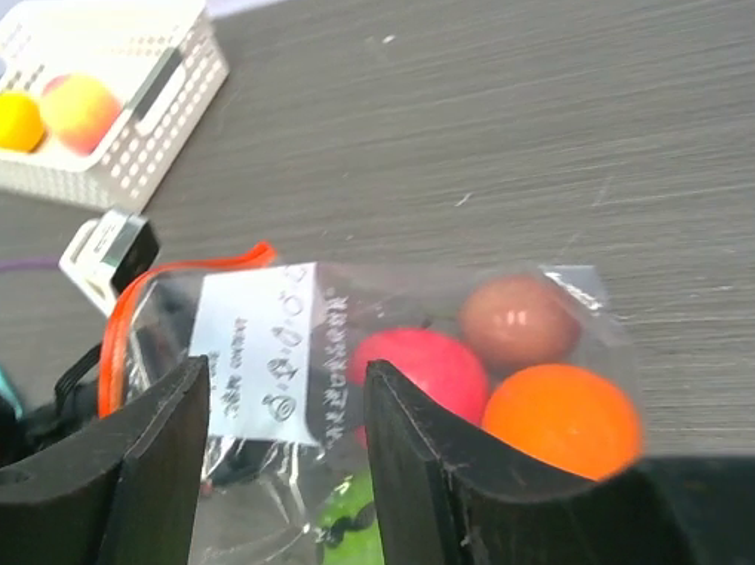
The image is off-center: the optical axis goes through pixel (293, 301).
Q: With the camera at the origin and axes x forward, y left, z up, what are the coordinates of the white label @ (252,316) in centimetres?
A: 26.1, 1.8, -0.7
